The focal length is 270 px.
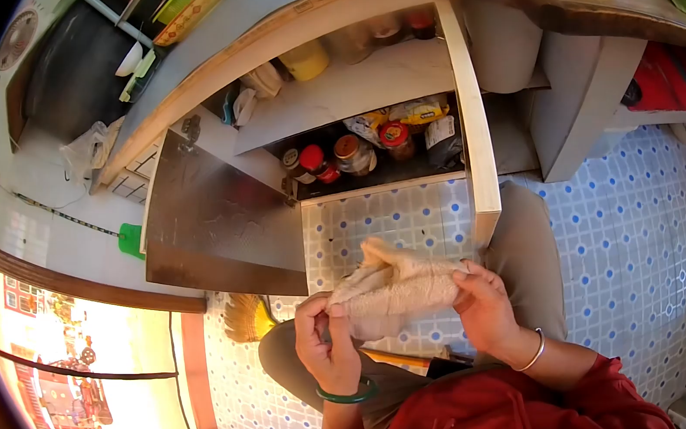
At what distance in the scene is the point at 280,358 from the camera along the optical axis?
41.9 centimetres

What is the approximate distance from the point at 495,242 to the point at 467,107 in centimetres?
19.4

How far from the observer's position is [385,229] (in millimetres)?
894

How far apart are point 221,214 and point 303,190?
424 millimetres

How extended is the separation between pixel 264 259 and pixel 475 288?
594 mm

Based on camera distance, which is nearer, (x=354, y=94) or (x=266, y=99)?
(x=354, y=94)

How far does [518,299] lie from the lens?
28.8cm

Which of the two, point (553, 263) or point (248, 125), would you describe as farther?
point (248, 125)

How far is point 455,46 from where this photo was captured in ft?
0.701

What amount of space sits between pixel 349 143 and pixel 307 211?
385 millimetres

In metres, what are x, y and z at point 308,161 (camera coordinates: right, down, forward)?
(-0.114, -0.170, 0.845)

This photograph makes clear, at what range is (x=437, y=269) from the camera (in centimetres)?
28.3

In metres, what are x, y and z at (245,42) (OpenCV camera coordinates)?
(-0.134, -0.221, 0.280)

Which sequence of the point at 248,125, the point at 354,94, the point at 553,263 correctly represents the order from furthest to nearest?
the point at 248,125 > the point at 354,94 > the point at 553,263

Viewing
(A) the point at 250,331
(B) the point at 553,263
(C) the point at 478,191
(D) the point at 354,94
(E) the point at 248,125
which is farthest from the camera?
(A) the point at 250,331

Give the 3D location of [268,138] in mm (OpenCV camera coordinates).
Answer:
(-202, -199, 667)

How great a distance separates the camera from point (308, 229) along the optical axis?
104.2cm

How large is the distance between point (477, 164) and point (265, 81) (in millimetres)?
677

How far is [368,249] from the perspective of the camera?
0.369m

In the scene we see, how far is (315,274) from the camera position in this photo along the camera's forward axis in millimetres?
973

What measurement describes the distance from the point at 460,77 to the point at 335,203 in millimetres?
829

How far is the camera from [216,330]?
112.5cm
